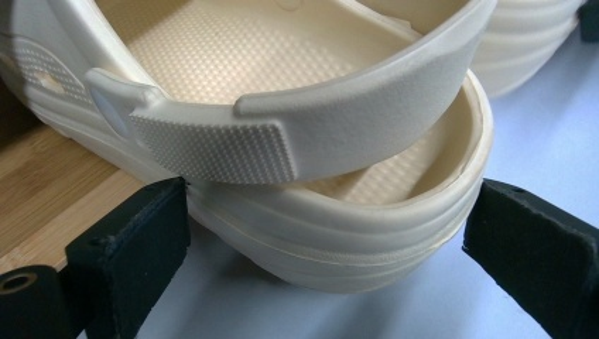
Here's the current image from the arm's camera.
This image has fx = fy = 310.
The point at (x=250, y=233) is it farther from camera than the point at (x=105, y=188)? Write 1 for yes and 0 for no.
0

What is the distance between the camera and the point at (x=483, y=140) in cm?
8.7

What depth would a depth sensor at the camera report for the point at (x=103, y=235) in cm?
6.1

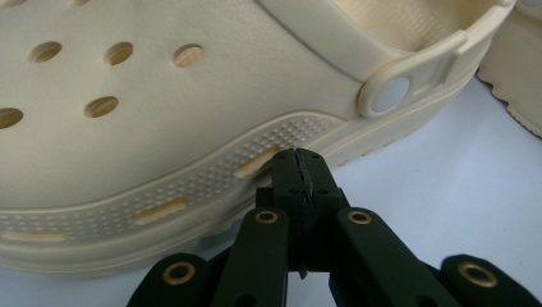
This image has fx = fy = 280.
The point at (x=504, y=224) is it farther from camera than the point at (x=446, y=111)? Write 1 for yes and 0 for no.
0

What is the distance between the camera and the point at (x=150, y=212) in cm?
10.2

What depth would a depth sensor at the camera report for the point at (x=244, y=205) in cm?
10.5

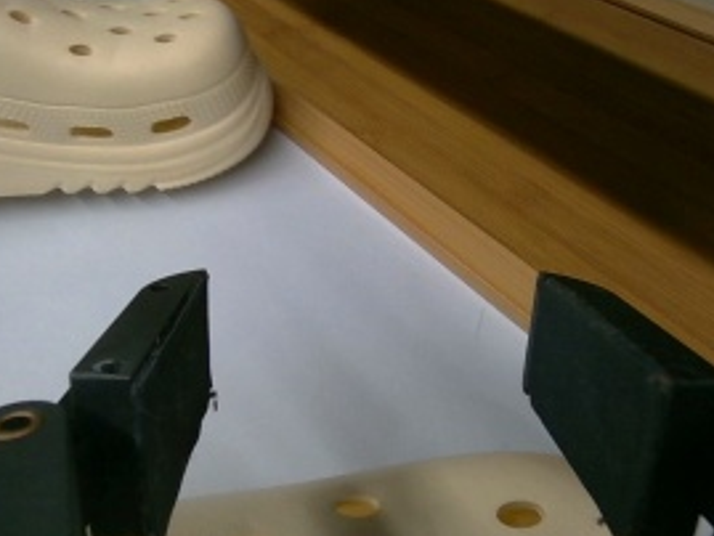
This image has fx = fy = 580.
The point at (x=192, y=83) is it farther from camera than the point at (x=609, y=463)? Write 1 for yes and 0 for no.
1

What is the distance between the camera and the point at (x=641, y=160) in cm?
27.6

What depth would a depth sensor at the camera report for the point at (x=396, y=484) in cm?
13.4

